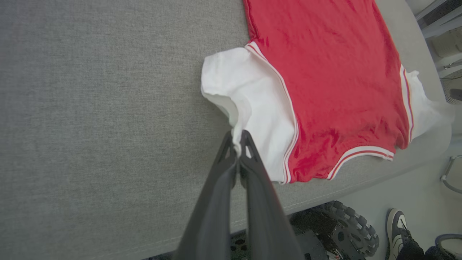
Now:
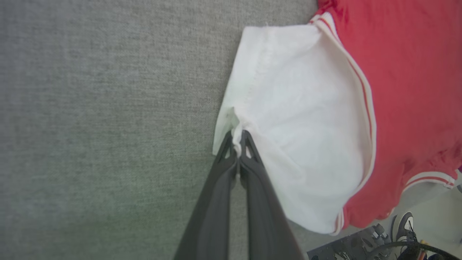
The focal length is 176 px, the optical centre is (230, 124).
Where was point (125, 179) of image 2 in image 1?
[136, 143]
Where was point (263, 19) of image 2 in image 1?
[215, 49]
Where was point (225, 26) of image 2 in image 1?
[192, 54]
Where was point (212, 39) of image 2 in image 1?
[185, 62]
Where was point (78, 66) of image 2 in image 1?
[110, 79]
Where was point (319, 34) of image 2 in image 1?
[249, 53]
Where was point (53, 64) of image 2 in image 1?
[97, 78]
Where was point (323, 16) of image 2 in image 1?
[251, 44]
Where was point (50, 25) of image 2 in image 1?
[96, 58]
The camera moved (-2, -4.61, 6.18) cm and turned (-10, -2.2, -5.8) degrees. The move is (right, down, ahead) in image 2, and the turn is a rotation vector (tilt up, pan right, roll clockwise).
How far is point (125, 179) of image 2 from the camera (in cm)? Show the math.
Match in image 1: (136, 143)
Lens distortion: small
Without the rotation = (136, 143) rotated by (10, 2.2, 5.8) degrees = (145, 103)
Parallax in y = 103 − 179 = -76 px
Pixels from centre = 103 − 124 = -21 px
Depth = (focal length × move down − pixels from centre × move ahead) / parallax = (176 × (-4.61) − (-21) × 6.18) / (-76) = (-811.36 − (-129.78)) / (-76) = -681.58 / (-76) = 9.0 cm
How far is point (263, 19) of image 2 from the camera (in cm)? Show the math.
Match in image 1: (215, 49)
Lens distortion: small
Without the rotation = (215, 49) rotated by (10, 2.2, 5.8) degrees = (231, 9)
Parallax in x = 231 − 263 = -32 px
Pixels from centre = 231 − 230 = 1 px
Depth = (focal length × move right − pixels from centre × move ahead) / parallax = (176 × (-2) − 1 × 6.18) / (-32) = (-352 − 6.18) / (-32) = -358.18 / (-32) = 11.2 cm
